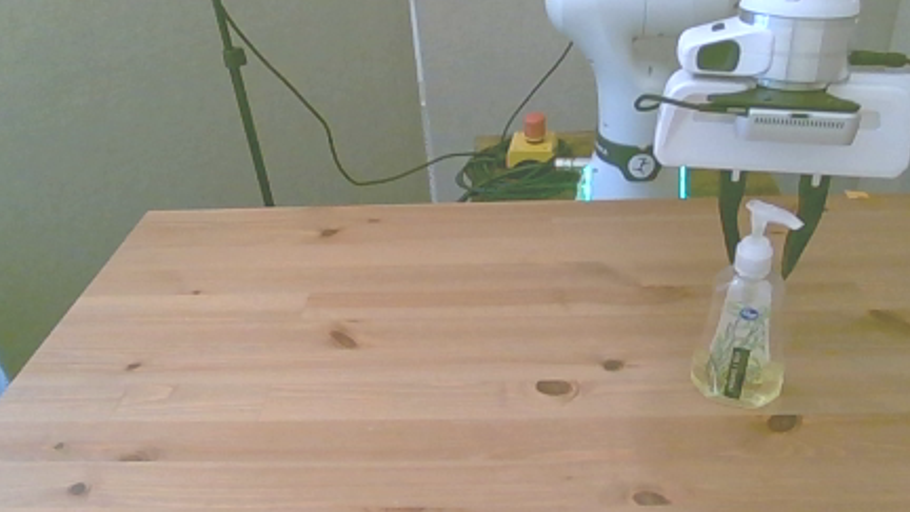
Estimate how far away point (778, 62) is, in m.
0.603
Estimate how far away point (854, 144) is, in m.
0.644
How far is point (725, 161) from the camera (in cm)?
66.5
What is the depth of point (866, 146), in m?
0.643
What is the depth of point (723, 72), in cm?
62.0
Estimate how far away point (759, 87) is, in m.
0.637
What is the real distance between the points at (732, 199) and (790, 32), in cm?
14.6
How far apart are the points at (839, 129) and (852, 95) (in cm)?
2.7
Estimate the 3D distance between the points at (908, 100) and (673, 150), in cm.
17.7
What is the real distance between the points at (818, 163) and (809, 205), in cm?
3.9
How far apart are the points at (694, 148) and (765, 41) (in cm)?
10.1
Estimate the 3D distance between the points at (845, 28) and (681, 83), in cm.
12.0
